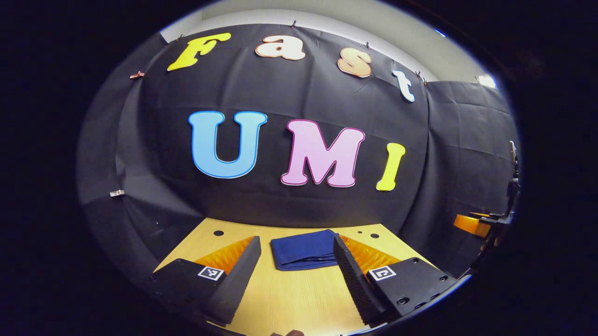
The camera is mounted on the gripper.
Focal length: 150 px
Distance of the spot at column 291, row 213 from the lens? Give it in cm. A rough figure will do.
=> roughly 75 centimetres
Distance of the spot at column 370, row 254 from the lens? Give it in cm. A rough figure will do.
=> roughly 9 centimetres
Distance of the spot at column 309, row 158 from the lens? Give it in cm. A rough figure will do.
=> roughly 65 centimetres
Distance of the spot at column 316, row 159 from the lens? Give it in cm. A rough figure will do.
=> roughly 66 centimetres
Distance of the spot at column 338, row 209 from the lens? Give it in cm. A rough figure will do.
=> roughly 77 centimetres
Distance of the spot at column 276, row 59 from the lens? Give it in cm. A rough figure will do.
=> roughly 50 centimetres
